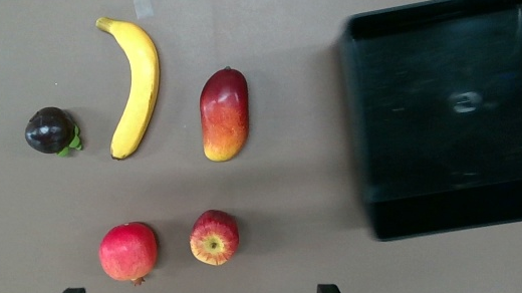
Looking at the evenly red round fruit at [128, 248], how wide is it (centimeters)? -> That'd be about 7.6 cm.
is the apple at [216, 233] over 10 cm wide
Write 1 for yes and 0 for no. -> 0
